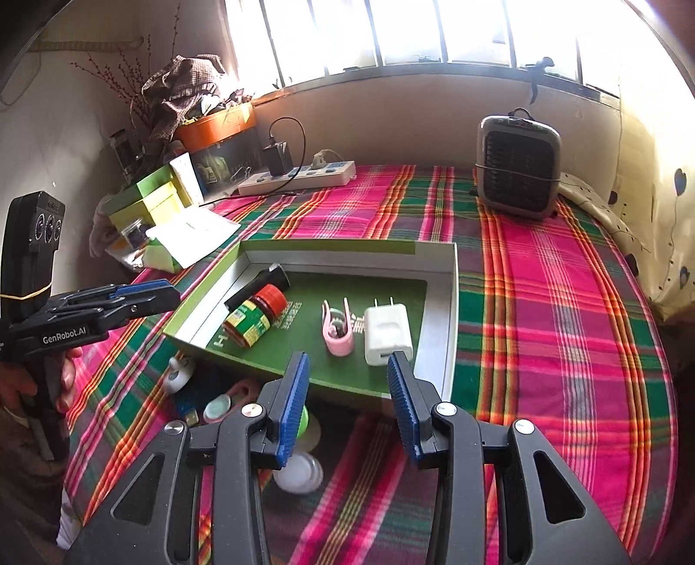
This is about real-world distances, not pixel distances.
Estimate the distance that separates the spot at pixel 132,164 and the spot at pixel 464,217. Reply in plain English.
Estimated: 116.2 centimetres.

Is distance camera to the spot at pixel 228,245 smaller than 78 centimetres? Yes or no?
Yes

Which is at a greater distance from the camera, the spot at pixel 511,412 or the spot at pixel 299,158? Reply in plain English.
The spot at pixel 299,158 is more distant.

